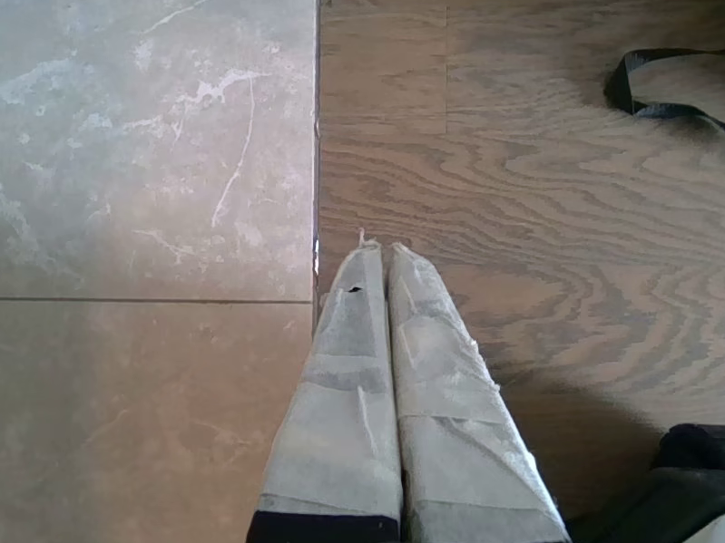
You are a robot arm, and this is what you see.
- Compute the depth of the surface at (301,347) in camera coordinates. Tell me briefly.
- 56.5 cm or so.
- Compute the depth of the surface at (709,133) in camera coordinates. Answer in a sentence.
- The surface at (709,133) sits about 60.5 cm away.
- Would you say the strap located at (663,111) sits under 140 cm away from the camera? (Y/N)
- Y
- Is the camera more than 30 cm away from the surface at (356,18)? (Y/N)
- Y
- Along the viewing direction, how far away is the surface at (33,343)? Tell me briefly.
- Somewhere near 54.7 cm.
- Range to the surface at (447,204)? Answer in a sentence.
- It's about 59.2 cm away.
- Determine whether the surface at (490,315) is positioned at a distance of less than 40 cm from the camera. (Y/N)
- N
